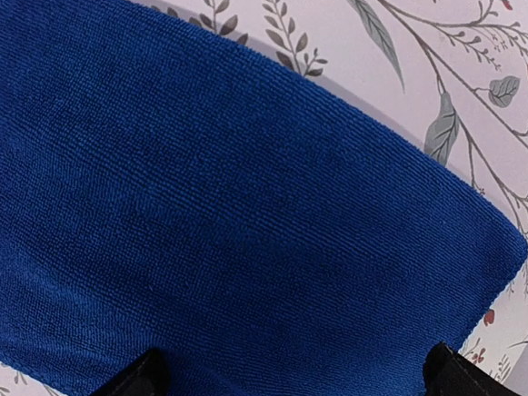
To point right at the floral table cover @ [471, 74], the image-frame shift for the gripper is up.
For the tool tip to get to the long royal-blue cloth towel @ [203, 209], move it 3 centimetres to the left, 5 centimetres up and 2 centimetres forward.
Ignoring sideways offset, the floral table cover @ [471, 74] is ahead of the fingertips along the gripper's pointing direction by 6 centimetres.
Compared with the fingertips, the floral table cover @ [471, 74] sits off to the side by 8 centimetres to the right.
